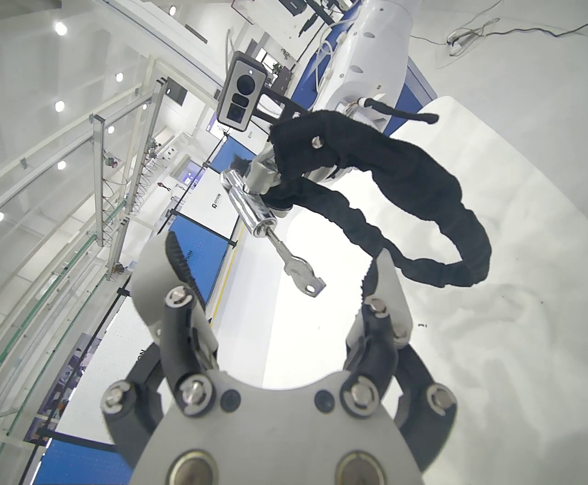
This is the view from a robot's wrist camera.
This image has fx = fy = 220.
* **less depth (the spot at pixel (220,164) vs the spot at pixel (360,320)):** The spot at pixel (360,320)
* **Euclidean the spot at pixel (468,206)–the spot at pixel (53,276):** 7.82 metres
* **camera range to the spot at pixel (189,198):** 3.74 metres
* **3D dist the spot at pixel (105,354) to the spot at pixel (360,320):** 2.96 metres
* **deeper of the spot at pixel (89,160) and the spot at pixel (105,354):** The spot at pixel (89,160)
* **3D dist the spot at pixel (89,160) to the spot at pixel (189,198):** 3.23 metres
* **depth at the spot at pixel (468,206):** 0.32 metres
